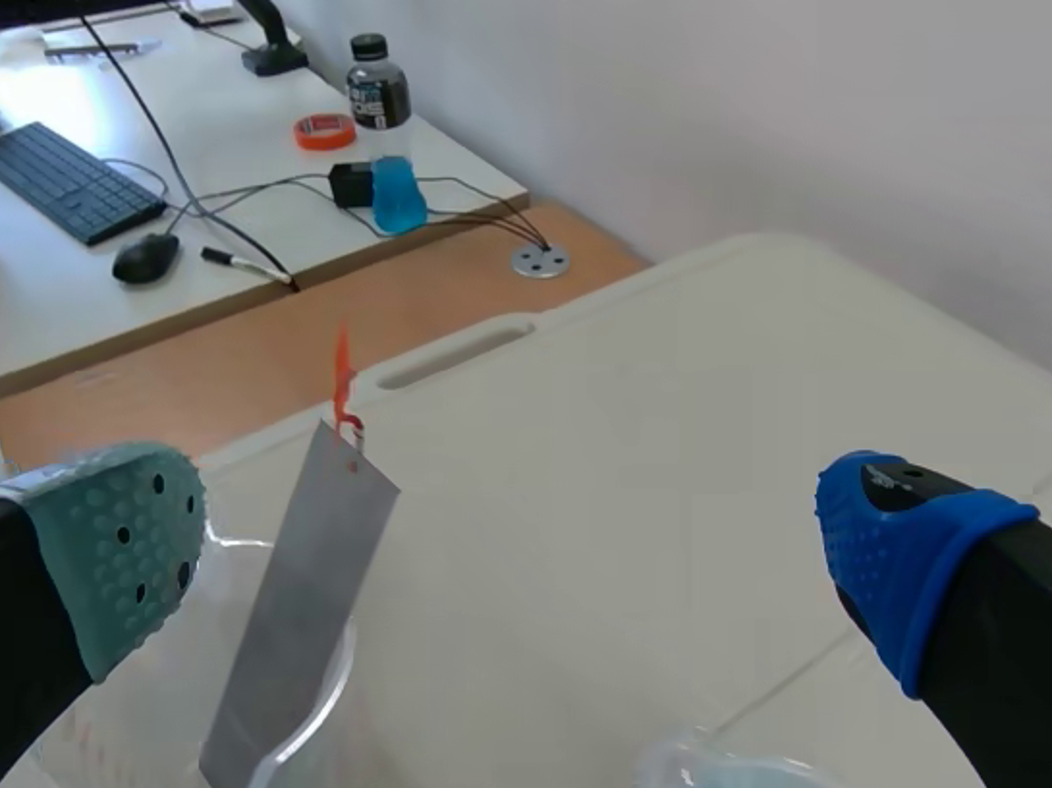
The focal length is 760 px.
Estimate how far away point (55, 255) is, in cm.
92.9
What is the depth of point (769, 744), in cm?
28.9
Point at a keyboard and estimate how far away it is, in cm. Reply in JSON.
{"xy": [68, 178], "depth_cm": 103.8}
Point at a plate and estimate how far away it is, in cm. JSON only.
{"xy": [302, 601], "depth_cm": 24.0}
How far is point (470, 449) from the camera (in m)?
0.40
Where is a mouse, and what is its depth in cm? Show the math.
Pixel: (147, 257)
Opposite edges: (116, 277), (179, 243)
Size in the image = √((179 - 116)² + (277 - 243)²) = 72 px
True size ≈ 8.3 cm
Depth = focal length × true size / size in the image = 760 × 8.3 / 72 = 87.6 cm
